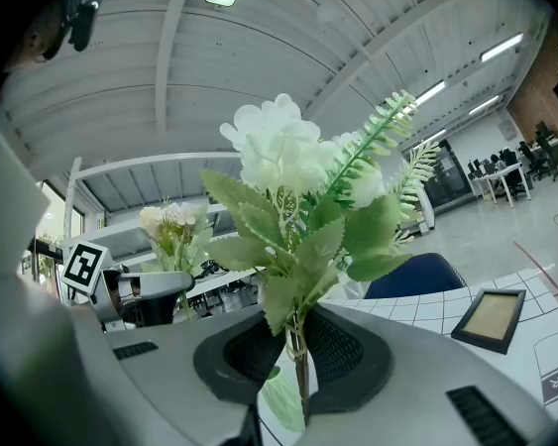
[request] Need depth of the spot at (310, 259) from the camera.
[reply] That's 8.2 centimeters.
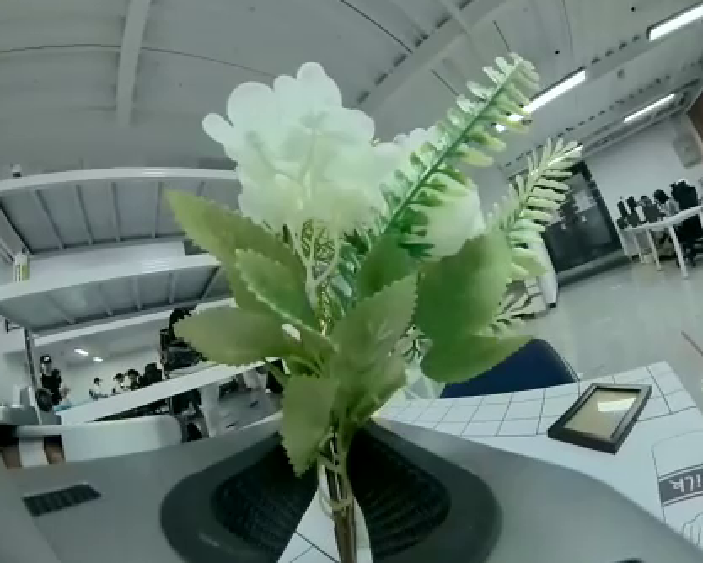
[request] Need depth of the spot at (287, 450) from the camera.
[reply] That's 7.1 centimeters.
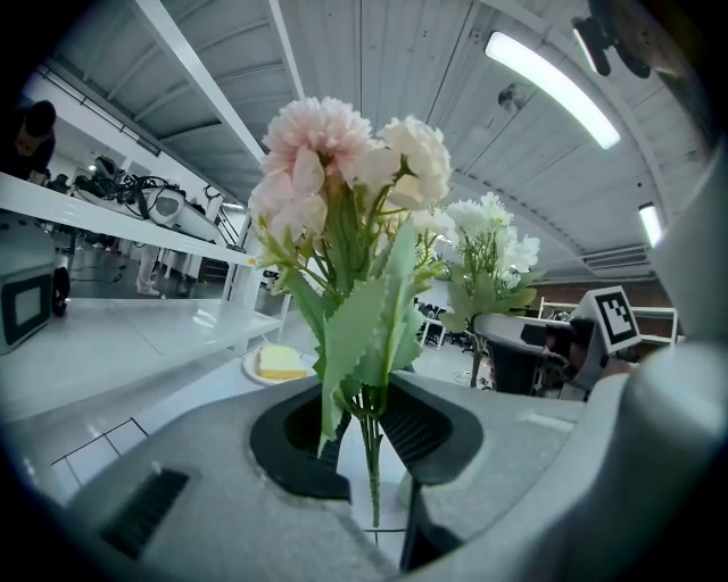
[request] Need depth of the spot at (223, 309) from the camera.
[reply] That's 104.9 centimeters.
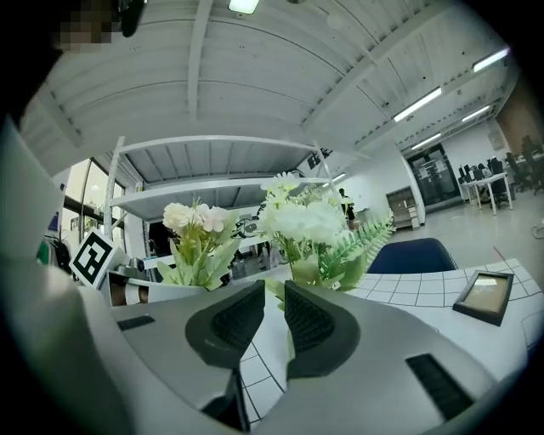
[request] Need depth of the spot at (186, 288) from the camera.
[reply] That's 12.7 centimeters.
